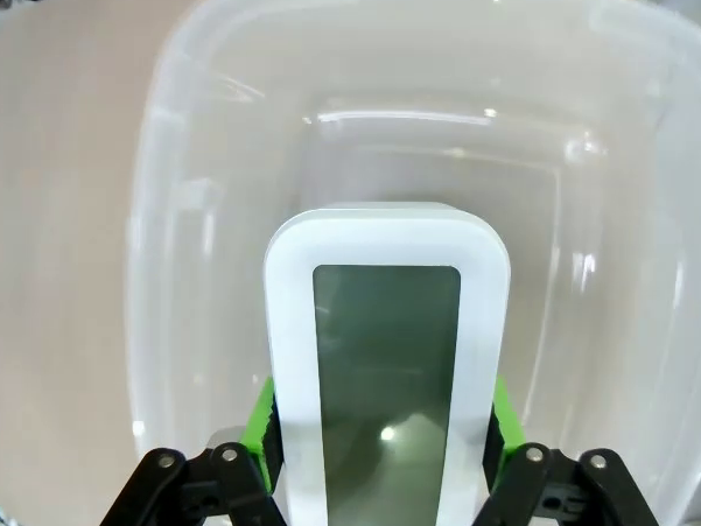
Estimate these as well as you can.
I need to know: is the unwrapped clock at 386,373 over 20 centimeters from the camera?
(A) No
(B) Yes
A
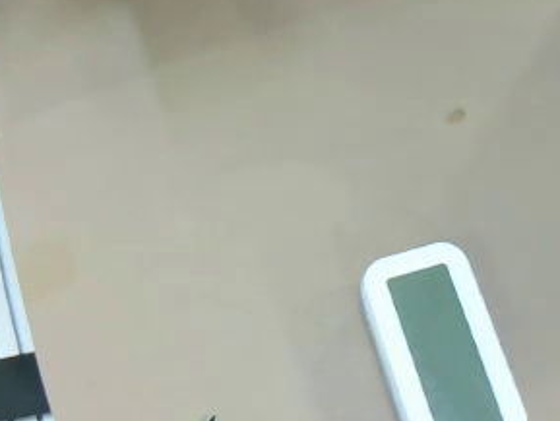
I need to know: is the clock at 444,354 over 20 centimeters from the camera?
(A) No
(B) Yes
B
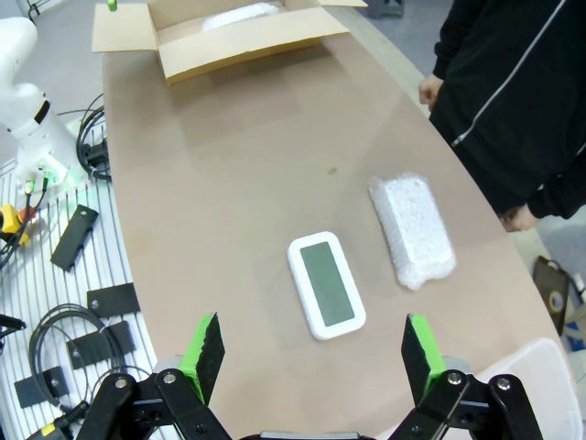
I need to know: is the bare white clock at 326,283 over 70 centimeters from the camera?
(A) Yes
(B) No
B
